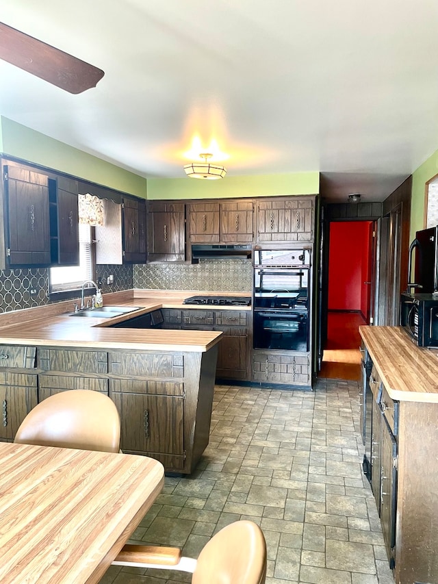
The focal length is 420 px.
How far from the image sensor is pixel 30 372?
2.94m

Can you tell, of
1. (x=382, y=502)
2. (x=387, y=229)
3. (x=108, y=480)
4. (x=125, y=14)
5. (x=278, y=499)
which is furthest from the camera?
(x=387, y=229)

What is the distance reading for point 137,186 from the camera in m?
5.09

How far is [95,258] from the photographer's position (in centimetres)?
475

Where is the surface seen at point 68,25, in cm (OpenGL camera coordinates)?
(-64, 113, -176)

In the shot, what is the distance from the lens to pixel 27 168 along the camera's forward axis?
3219mm

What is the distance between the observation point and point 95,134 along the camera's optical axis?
3359 millimetres

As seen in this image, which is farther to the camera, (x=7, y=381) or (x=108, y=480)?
(x=7, y=381)

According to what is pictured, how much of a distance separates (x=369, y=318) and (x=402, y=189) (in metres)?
3.78

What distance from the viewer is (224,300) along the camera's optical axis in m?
5.12

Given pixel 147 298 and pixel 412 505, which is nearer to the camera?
pixel 412 505

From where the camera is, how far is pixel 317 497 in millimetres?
2607

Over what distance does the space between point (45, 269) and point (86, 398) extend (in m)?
2.39

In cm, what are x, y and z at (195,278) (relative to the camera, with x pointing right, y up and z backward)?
(-32, 18, -556)

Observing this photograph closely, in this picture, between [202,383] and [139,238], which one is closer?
[202,383]

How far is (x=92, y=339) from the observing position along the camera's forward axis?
2.81 metres

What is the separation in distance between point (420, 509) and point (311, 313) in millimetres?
3137

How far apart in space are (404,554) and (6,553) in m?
1.56

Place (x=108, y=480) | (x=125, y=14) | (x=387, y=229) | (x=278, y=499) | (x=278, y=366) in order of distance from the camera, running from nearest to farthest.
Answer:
(x=108, y=480) < (x=125, y=14) < (x=278, y=499) < (x=278, y=366) < (x=387, y=229)

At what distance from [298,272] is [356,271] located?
23.2 ft

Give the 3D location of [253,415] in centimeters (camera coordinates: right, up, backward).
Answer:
(33, -118, -400)

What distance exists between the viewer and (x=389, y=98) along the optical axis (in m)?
2.52

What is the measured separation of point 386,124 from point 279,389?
3.02 meters
